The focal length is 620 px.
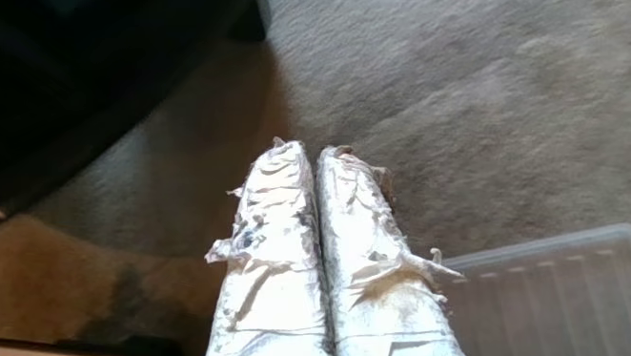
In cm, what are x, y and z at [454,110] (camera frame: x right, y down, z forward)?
(17.3, -8.5, 80.3)

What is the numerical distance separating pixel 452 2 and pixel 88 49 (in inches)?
21.84

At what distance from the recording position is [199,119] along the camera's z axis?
86.4cm

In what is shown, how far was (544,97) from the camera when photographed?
0.788 metres

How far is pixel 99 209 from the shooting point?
0.861 metres

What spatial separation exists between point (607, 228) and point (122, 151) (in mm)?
641

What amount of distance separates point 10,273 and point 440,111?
2.145 feet

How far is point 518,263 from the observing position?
0.743 metres

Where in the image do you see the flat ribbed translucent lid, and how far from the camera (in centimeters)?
[568,323], 71.9 centimeters

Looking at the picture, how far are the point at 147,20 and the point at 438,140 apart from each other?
47.1 cm

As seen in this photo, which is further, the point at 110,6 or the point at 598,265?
the point at 598,265

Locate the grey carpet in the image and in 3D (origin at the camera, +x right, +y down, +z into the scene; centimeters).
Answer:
(553,64), at (29.2, -14.0, 79.5)

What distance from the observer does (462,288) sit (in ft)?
2.453

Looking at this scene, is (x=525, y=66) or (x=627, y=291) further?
(x=525, y=66)

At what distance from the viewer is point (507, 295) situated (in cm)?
73.8

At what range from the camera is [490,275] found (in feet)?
2.448

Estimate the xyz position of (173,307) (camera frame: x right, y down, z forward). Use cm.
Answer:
(-19.4, 17.6, 80.9)

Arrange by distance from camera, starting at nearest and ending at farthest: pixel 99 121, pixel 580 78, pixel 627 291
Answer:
pixel 99 121 → pixel 627 291 → pixel 580 78

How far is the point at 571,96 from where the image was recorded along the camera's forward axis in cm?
78.2
